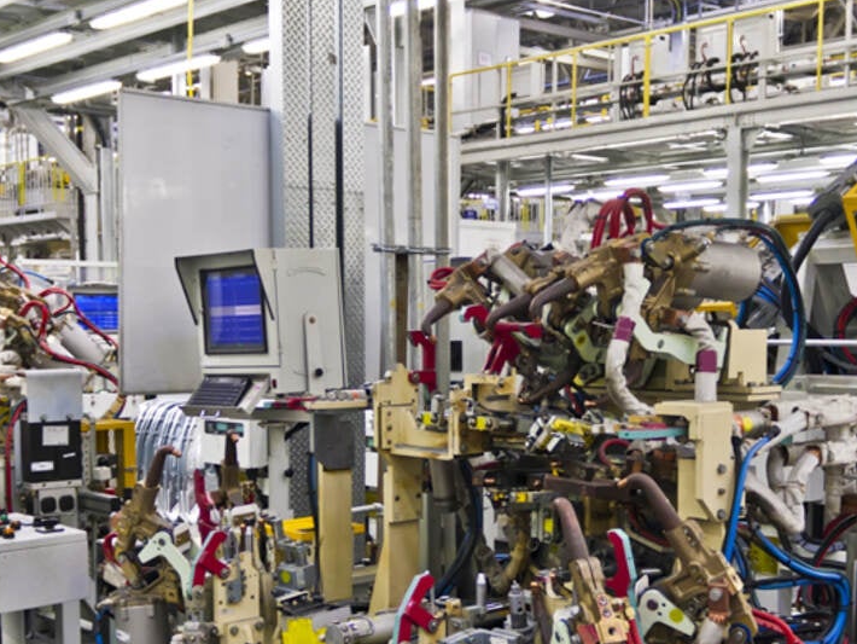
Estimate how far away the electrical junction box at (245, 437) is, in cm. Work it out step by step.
Endpoints: (197, 441), (267, 446)
Real size ≈ 25.5 cm
Size in pixels = √((267 − 197)² + (446 − 441)²) = 70 px
Focal length ≈ 1180 px
Depth = focal length × real size ÷ size in pixels = 1180 × 25.5 ÷ 70 = 429.9 cm
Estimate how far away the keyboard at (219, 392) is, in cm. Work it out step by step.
Endpoints: (184, 412), (255, 378)
Real size ≈ 29.5 cm
Size in pixels = √((255 − 184)² + (412 − 378)²) = 79 px
Depth = focal length × real size ÷ size in pixels = 1180 × 29.5 ÷ 79 = 440.6 cm
